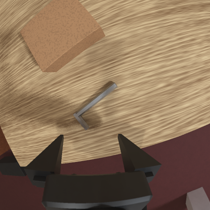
<question>How should I move — left/right, up/down — so the gripper aims at the hex key (cm)?</question>
<answer>Right: 0.4 cm; up: 2.5 cm</answer>
<question>How should I move — left/right, up/down — so the gripper aims at the box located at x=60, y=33 (cm)?</question>
<answer>Left: 3.5 cm; up: 11.8 cm</answer>
<question>Ignoring left-right and up-down, how far ahead of the fingers along the gripper's axis is the box (cm)?</question>
<answer>4.2 cm</answer>
<question>Ignoring left-right and up-down, how far ahead of the fingers along the gripper's axis is the hex key (cm)?</question>
<answer>3.9 cm</answer>
